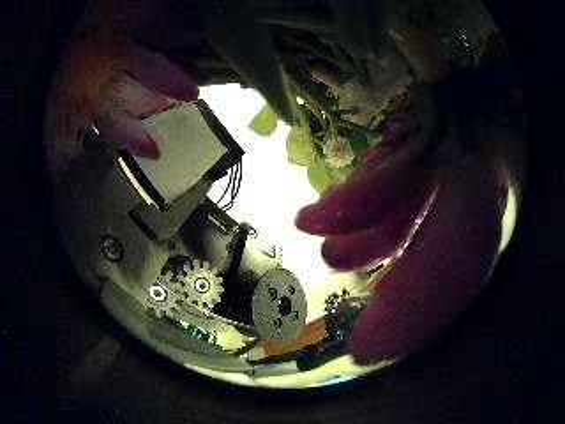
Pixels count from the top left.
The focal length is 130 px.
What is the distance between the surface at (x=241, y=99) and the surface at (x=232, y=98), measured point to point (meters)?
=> 0.12
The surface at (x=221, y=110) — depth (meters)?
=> 1.51
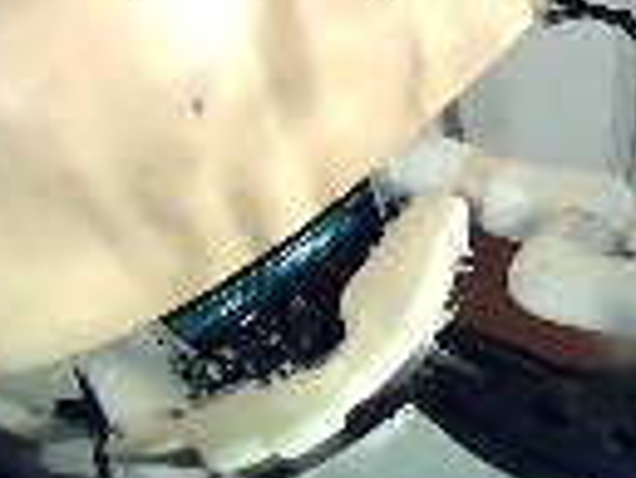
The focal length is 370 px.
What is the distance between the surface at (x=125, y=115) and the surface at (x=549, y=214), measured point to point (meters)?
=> 0.39
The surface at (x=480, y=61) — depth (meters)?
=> 0.51
